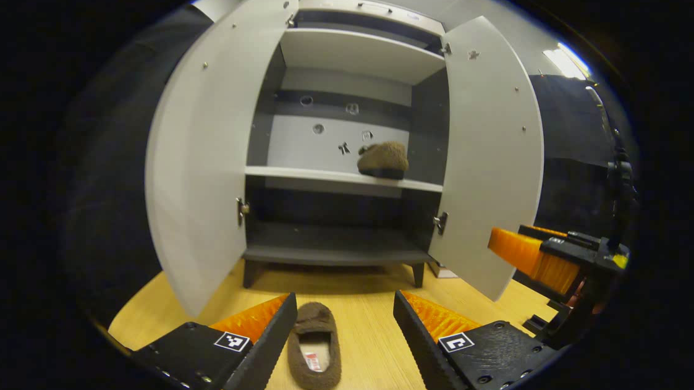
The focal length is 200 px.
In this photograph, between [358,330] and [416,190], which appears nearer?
[358,330]

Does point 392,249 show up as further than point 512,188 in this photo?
Yes

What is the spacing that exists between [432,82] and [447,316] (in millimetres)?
638

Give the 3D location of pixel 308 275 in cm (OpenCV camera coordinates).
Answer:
(-9.7, 22.3, 44.2)

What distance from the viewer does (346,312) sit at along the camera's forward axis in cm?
32.1

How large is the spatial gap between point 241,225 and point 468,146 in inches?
17.99

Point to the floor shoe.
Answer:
(314, 355)

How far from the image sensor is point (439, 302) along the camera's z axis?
1.161 feet

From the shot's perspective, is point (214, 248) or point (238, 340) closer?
point (238, 340)

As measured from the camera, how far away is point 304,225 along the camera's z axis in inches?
20.96

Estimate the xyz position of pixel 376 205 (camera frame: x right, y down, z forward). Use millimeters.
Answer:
(92, 36, 605)

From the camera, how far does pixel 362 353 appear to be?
21.3 cm

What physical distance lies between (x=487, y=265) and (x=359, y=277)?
31.4 cm

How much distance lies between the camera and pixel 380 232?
1.799 feet

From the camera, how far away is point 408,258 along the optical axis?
38.5cm

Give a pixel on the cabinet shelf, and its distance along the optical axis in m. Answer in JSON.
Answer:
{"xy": [340, 177], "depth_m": 0.361}

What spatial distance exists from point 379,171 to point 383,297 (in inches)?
12.14

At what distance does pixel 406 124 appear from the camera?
66.0cm

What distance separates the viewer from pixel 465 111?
0.322 meters
